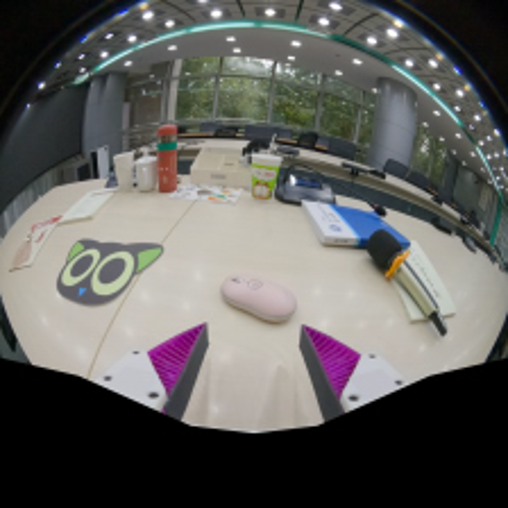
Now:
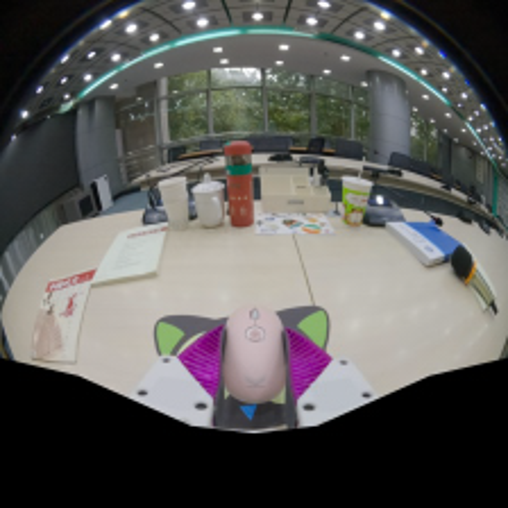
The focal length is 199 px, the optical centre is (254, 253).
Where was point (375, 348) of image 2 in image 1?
[179, 285]
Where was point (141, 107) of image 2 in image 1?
[152, 84]
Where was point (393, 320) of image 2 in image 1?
[219, 273]
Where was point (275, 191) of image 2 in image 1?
[204, 166]
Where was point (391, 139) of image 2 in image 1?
[391, 147]
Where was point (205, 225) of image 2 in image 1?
[140, 190]
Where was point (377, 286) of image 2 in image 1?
[231, 244]
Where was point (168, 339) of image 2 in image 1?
[76, 250]
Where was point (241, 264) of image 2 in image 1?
[140, 215]
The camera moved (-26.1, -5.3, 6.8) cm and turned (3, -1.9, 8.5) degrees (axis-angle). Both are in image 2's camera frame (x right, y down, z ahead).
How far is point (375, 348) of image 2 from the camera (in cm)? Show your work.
In image 1: (179, 285)
Lens distortion: too large to triangulate
Depth by eye ≈ 21.2 cm
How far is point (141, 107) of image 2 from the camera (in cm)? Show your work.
In image 1: (152, 84)
Lens distortion: too large to triangulate
Depth by eye ≈ 333.7 cm
